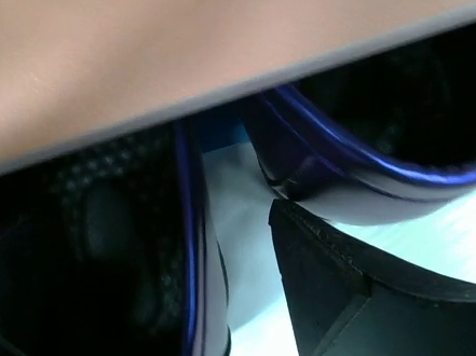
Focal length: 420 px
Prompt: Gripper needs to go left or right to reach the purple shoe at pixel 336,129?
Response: The purple shoe at pixel 336,129? right.

